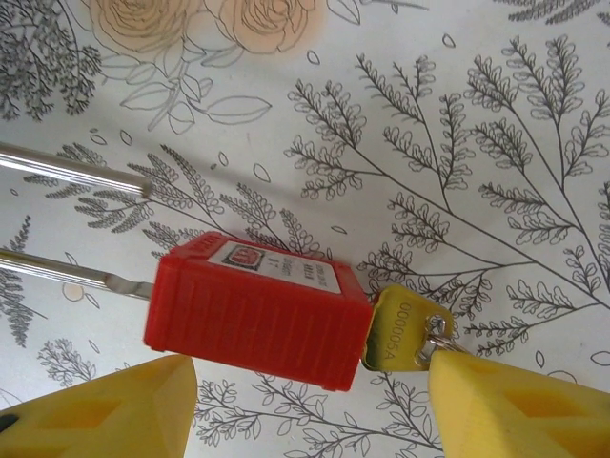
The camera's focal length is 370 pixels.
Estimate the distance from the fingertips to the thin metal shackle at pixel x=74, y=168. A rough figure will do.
Distance from the fingertips to the thin metal shackle at pixel x=74, y=168: 0.10 m.
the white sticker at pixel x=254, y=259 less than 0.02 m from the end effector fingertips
No.
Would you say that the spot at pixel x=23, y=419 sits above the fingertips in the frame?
No.
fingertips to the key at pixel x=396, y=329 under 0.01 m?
No.
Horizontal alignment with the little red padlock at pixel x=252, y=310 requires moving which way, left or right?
Relative to my fingers, the little red padlock at pixel x=252, y=310 is on my left.
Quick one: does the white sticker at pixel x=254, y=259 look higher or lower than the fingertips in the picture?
In the picture, the white sticker at pixel x=254, y=259 appears higher than the fingertips.
